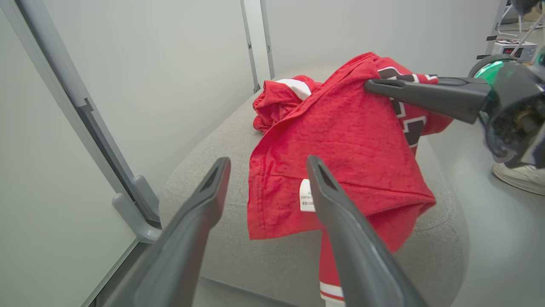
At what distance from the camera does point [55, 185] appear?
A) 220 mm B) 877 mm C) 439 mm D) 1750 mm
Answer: C
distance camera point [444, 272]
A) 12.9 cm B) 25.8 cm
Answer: B
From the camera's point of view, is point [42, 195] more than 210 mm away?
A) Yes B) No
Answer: A
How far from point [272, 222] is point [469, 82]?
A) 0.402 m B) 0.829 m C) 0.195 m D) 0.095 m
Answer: C
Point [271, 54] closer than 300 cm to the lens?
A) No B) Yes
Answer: B
